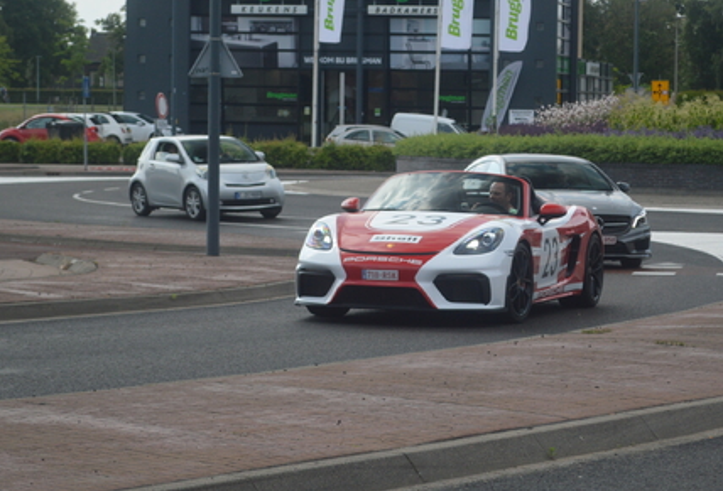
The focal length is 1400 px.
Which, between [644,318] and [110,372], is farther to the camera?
[644,318]

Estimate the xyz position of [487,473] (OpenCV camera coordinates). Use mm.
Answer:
(594, 1078, 6585)

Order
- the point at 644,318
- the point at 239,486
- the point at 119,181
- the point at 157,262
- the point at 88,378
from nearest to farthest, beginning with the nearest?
the point at 239,486 < the point at 88,378 < the point at 644,318 < the point at 157,262 < the point at 119,181

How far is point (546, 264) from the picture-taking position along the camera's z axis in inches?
512

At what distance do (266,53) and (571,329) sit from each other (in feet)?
196

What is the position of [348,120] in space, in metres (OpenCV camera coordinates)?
(-0.63, -6.22, 70.04)

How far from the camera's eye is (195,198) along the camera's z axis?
26665 millimetres

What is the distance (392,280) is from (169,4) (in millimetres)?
60922

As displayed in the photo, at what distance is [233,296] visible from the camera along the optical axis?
14.5 meters

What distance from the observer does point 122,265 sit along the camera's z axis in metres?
16.6

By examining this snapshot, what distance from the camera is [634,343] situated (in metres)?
10.2

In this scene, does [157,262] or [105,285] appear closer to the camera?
[105,285]

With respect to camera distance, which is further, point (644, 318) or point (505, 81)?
point (505, 81)

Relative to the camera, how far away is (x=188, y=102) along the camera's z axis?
6989 cm

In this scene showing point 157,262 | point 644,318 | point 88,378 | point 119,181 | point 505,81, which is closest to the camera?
point 88,378

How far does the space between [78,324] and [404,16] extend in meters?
58.0

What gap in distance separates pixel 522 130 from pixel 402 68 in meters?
28.4

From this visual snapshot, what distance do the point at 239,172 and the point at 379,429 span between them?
1988cm

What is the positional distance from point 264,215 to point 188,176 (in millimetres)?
1673

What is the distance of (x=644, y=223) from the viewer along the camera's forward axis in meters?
18.2

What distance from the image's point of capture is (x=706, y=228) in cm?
2588

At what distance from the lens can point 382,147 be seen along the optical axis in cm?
4853

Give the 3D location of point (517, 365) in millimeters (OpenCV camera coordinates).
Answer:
(1032, 792, 9212)
